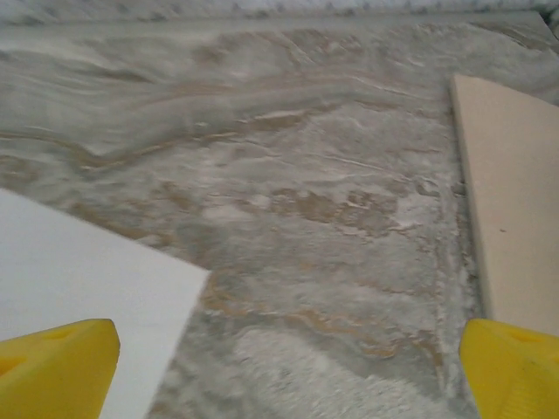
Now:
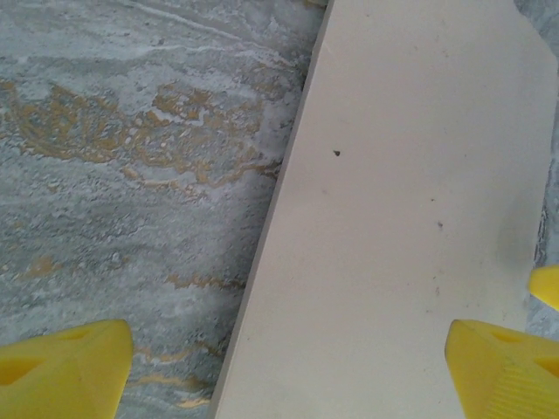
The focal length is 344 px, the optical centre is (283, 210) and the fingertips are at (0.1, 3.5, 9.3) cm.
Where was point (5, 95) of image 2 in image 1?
[293, 195]
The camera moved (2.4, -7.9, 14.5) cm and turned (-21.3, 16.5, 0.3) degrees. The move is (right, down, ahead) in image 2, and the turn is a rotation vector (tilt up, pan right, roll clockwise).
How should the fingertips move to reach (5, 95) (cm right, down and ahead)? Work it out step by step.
Same point in image 1: (293, 195)
Lens distortion: small
With the camera's turn undone = (293, 195) rotated by (21.3, -16.5, -0.3) degrees = (186, 54)
Parallax in x = 186 - 5 = 181 px
Pixels from centre = 186 - 283 = -97 px
Depth = (focal length * move right - pixels from centre * move ahead) / parallax = (344 * 2.4 - (-97) * 14.5) / 181 = (825.6 - (-1406.5)) / 181 = 2232.1 / 181 = 12.3 cm
Right of the camera ~ -10.1 cm
Down from the camera ~ -4.2 cm
From the fingertips = (right, down, depth) - fingertips = (-10.1, -4.2, 12.3) - (0.1, 3.5, 9.3) = (-10.2, -7.7, 3.0) cm
Between the fingers? no
